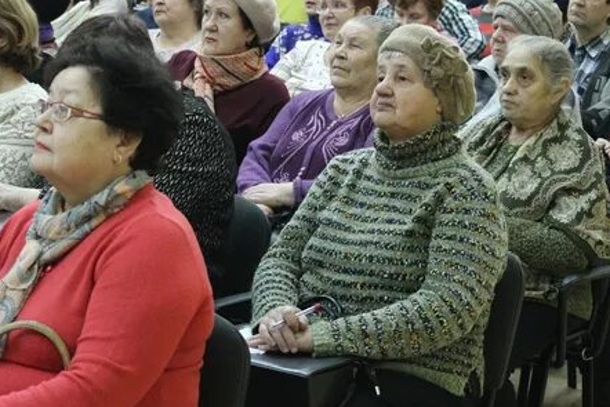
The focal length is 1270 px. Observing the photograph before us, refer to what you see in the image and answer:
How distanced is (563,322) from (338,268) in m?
0.78

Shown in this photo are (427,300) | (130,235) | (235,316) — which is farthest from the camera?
(235,316)

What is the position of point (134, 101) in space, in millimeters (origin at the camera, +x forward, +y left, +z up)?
(2065, 277, 166)

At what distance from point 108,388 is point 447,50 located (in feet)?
4.03

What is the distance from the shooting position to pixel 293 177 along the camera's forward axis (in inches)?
149

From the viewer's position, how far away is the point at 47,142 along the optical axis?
2060 mm

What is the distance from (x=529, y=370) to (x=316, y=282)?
47.1 inches

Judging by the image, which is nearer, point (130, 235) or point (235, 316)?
point (130, 235)

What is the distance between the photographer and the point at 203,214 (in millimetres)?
2898

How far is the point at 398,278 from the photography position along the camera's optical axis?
2.58 metres

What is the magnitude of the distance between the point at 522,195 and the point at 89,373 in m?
1.80

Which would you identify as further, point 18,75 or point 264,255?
point 18,75

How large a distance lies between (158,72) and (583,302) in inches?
66.2

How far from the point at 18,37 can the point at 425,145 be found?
1.33 m

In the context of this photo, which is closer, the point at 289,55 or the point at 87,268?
the point at 87,268

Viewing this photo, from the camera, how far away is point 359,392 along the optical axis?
253 cm

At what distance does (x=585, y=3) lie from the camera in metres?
5.20

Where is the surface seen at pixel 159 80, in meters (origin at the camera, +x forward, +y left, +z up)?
(2.08, 0.24, 0.20)

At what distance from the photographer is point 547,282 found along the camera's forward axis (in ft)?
10.9

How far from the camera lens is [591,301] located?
337cm

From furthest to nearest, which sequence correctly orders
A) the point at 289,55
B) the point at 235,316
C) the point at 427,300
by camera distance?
the point at 289,55, the point at 235,316, the point at 427,300

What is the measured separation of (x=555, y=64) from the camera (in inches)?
138

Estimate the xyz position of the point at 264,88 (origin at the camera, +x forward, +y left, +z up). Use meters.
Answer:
(4.18, 0.13, 0.38)
